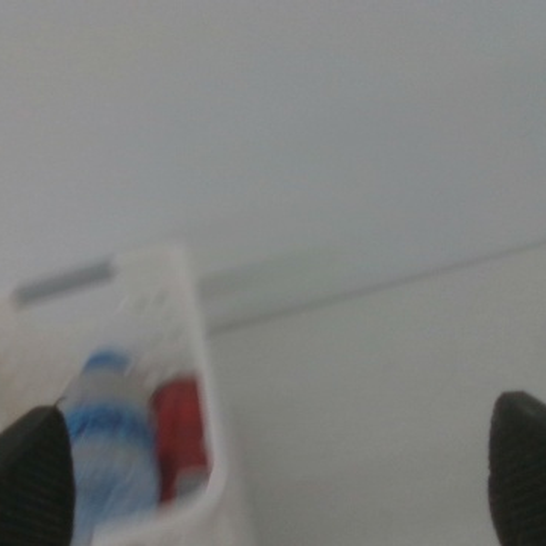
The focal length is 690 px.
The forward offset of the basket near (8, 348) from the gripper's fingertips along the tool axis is 33.6 cm.
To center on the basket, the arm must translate left.
